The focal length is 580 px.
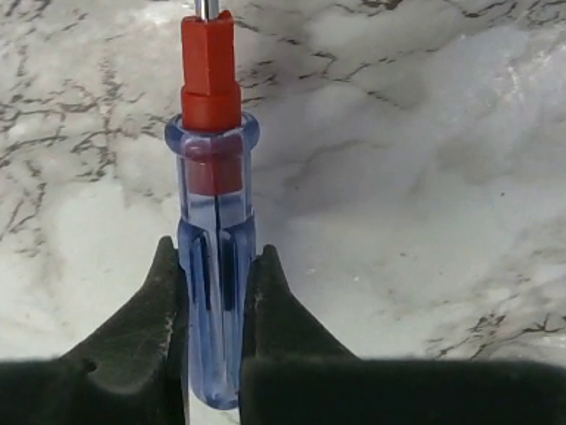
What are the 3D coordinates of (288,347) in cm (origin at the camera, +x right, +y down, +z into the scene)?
(0.1, 1.9, 8.1)

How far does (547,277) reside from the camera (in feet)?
0.512

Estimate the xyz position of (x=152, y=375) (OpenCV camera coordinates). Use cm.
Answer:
(-1.5, 1.9, 6.6)

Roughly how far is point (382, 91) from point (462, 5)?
26 mm

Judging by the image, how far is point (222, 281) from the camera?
133 millimetres

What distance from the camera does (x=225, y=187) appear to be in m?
0.122

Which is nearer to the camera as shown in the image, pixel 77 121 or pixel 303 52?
pixel 303 52

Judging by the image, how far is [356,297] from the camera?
0.171m

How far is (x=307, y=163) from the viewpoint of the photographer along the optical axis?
0.503ft

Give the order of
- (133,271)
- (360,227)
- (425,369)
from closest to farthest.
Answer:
(425,369)
(360,227)
(133,271)

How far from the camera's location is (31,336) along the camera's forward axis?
0.207 m

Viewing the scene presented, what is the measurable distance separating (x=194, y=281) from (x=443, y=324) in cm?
8.8

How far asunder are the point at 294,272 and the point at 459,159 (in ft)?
0.188

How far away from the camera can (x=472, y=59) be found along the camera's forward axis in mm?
133

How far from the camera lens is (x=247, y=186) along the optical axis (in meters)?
0.128

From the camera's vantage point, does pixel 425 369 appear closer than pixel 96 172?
Yes

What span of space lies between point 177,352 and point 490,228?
0.100 meters

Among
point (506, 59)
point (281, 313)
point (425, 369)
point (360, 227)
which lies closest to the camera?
point (425, 369)

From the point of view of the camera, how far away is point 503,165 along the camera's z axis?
14.3 centimetres

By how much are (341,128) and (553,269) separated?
0.221 ft

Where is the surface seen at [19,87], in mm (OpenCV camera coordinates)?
(-75, -35, 158)

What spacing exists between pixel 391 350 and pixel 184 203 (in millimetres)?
86

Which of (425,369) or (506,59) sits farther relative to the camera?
(506,59)
